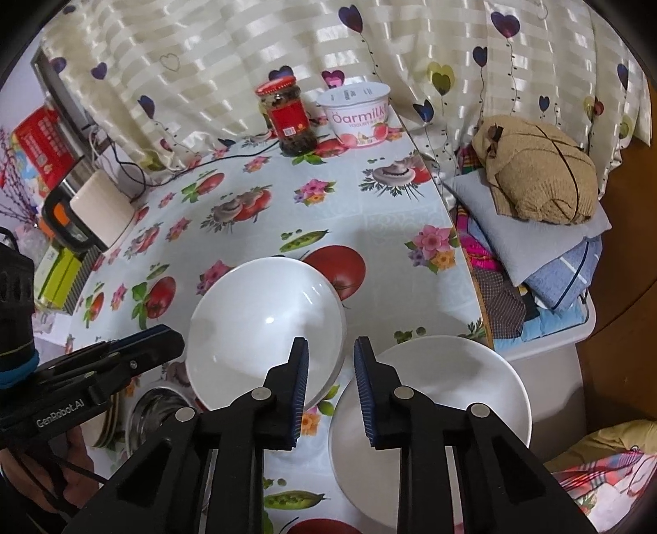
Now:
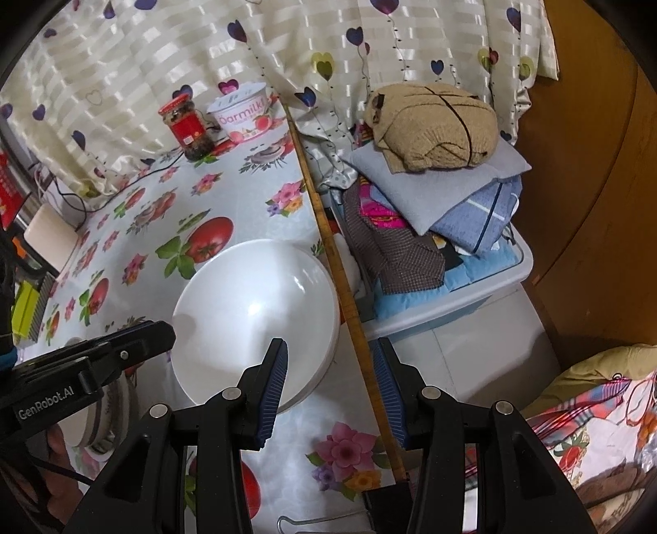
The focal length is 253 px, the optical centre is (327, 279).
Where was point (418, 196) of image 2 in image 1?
[520, 245]
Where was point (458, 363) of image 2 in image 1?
hidden
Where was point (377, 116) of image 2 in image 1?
[494, 149]
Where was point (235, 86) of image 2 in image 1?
[340, 79]
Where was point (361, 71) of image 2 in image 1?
[479, 95]
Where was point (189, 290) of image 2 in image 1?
moved
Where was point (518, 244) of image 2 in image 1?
[587, 303]
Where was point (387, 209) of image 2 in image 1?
[483, 248]
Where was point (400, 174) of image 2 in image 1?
[506, 218]
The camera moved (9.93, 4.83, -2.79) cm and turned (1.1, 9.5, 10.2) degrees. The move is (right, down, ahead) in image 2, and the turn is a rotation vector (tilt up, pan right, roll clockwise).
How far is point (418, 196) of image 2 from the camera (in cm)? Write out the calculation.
Match in image 1: (520, 245)
Lens distortion: too large to triangulate
Estimated depth: about 44.2 cm
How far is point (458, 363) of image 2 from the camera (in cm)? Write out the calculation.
Match in image 1: hidden, so can't triangulate
Estimated depth: about 74.4 cm
